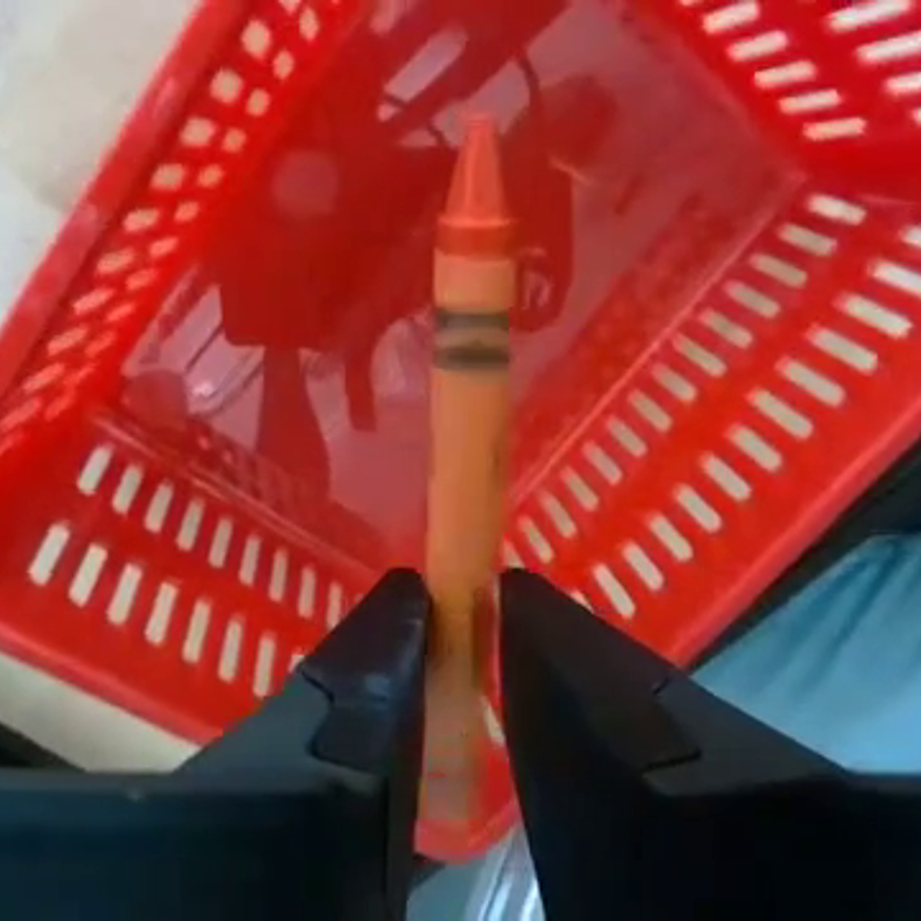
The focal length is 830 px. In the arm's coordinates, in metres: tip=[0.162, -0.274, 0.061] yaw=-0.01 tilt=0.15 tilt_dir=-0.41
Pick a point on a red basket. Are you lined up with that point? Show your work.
Red basket: at (80, 553)
Spot straight below the gripper: (392, 424)
Gap right in the picture ≈ -0.059 m
Gap up in the picture ≈ -0.009 m
Picture right, in the arm's axes = (cos(yaw), sin(yaw)) = (cos(-0.01), sin(-0.01)) = (1.000, -0.010)
Picture up, in the arm's axes = (-sin(yaw), cos(yaw)) = (0.010, 1.000)
Move = gap right × picture right + gap up × picture up = -0.059 × (1.000, -0.010) + (-0.009) × (0.010, 1.000) = (-0.059, -0.008) m
Goal = tip + move = (0.162, -0.274) + (-0.059, -0.008) = (0.103, -0.282) m
Distance to move = √((-0.059)² + (-0.008)²) = 0.060 m
Lined up (within 0.02 m)? 0.060 ≥ 0.02, so no
